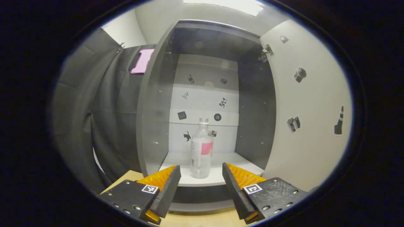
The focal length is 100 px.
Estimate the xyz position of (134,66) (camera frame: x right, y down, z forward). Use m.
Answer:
(-0.564, -0.457, 0.617)

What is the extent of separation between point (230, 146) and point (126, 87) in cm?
83.4

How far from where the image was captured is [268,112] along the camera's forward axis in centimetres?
29.2

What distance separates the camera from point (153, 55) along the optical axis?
0.170 metres

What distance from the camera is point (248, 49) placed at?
1.164 feet

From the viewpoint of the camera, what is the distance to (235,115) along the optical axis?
501 mm

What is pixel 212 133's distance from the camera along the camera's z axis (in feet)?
1.566

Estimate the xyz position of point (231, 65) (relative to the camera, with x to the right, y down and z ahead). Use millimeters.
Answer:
(184, -348, 536)

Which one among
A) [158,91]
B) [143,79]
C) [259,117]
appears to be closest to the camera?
[143,79]

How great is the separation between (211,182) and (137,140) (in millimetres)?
223

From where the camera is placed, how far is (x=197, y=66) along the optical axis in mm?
506

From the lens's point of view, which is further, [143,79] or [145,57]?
[145,57]

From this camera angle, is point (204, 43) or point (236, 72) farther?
point (236, 72)

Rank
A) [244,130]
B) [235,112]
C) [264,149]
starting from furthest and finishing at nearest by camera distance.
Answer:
[235,112], [244,130], [264,149]

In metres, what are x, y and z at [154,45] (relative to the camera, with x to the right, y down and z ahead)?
(-0.460, -0.770, 0.685)

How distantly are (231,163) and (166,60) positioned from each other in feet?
1.596

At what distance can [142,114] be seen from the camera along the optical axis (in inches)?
6.53

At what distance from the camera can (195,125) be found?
0.467 m

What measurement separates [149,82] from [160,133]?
0.191 m

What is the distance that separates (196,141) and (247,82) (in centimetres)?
39.9

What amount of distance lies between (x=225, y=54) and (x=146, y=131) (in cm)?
56.5

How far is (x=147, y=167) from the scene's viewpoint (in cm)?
16.9
